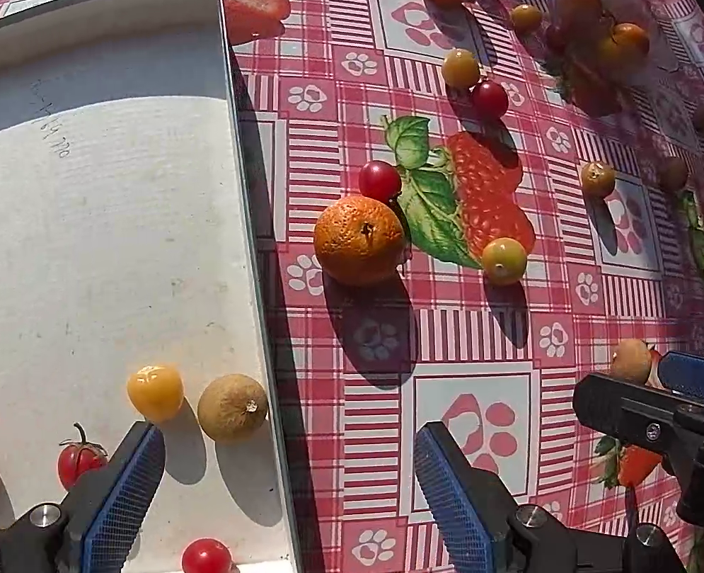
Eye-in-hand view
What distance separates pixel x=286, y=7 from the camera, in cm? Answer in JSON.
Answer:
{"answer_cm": 22.1}
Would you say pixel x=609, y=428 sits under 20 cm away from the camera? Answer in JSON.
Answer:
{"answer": true}
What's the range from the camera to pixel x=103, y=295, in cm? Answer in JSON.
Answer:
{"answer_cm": 16.1}
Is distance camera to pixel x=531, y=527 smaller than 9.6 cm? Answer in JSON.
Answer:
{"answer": true}
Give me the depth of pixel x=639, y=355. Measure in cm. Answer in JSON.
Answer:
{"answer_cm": 19.7}
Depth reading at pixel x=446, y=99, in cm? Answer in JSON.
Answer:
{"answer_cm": 22.8}
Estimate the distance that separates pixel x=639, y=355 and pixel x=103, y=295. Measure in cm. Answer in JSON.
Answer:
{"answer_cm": 26.4}
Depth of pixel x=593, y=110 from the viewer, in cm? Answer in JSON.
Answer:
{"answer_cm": 26.2}
